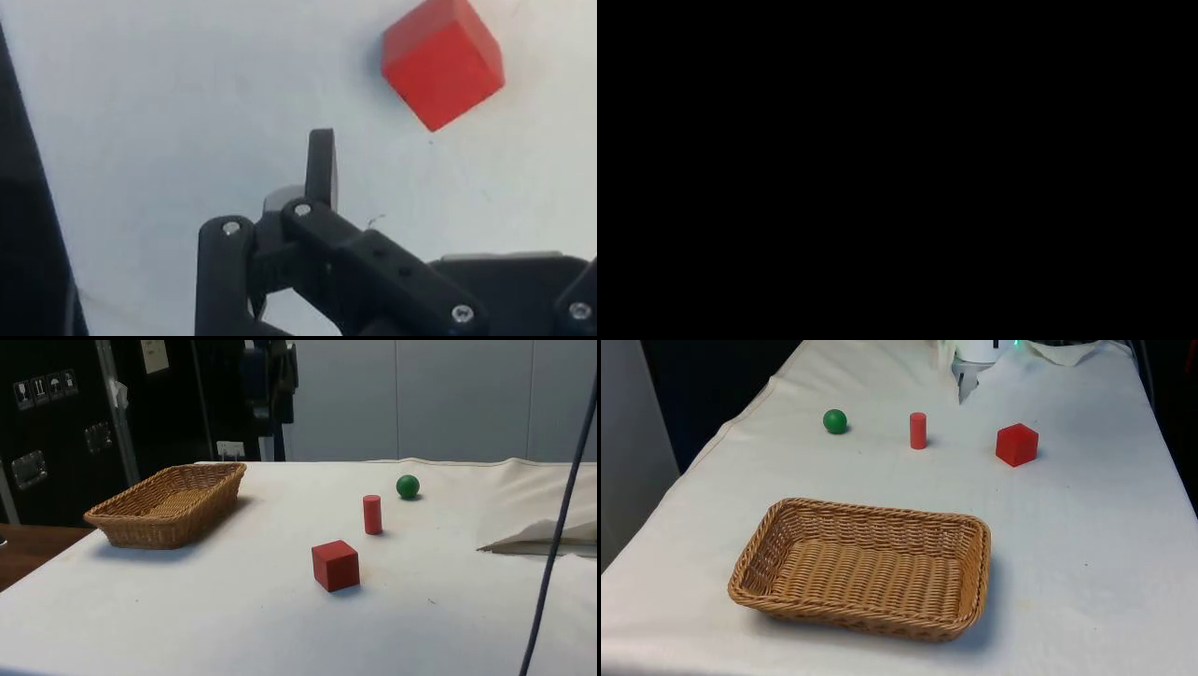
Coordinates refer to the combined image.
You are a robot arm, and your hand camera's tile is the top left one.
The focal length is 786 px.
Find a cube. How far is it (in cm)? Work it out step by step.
Pixel: (441, 53)
Edge pixels: (396, 93), (485, 27)
Size in pixels = √((485 − 396)² + (93 − 27)²) = 111 px
Real size ≈ 6.3 cm
Distance = focal length × real size ÷ size in pixels = 786 × 6.3 ÷ 111 = 44.6 cm
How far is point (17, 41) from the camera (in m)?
0.487
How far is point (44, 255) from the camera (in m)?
1.318
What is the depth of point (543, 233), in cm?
54.9
